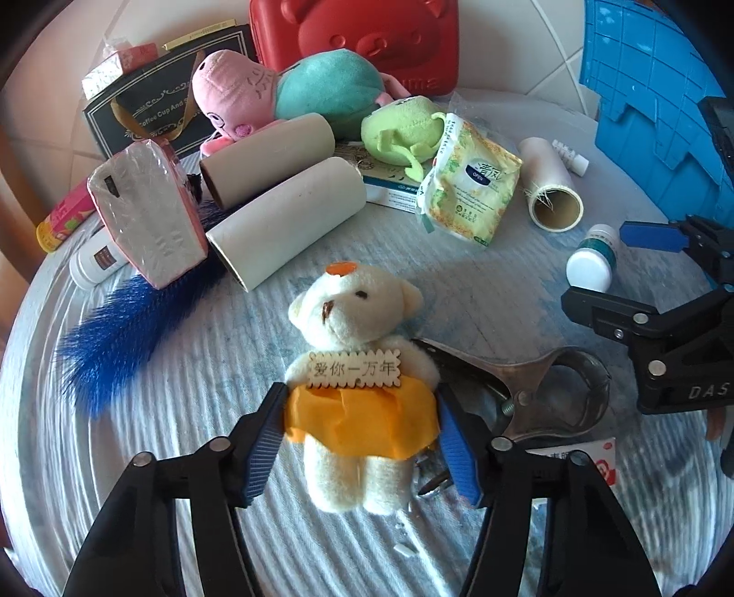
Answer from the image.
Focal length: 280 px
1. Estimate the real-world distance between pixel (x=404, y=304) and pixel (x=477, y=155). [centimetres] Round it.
10
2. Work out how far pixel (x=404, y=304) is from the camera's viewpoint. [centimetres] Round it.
13
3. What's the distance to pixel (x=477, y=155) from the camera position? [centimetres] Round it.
14
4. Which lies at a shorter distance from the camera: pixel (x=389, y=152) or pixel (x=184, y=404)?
pixel (x=184, y=404)
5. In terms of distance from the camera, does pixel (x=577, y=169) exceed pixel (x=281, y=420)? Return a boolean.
true
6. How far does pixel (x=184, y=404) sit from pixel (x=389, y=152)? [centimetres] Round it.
21
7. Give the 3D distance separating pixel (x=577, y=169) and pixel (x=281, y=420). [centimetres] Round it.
38
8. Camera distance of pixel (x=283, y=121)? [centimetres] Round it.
20
